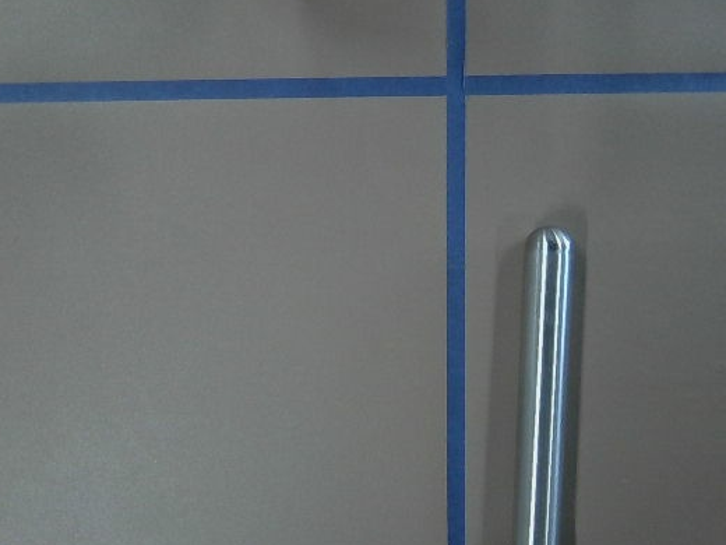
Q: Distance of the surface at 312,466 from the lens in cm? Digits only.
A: 35.9
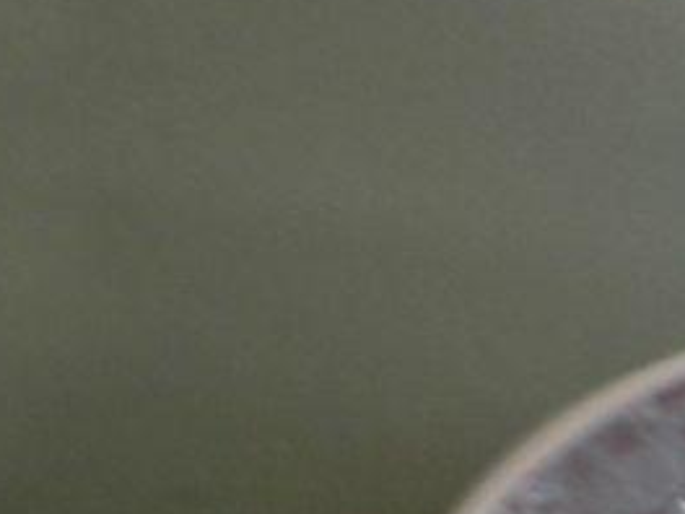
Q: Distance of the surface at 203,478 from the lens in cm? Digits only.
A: 30.8
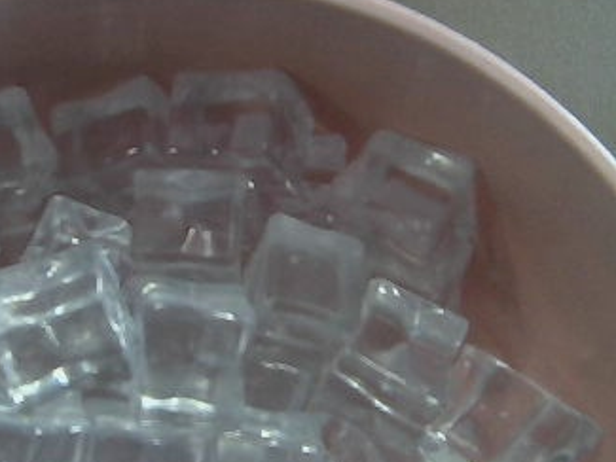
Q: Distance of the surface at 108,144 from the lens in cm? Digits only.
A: 17.9
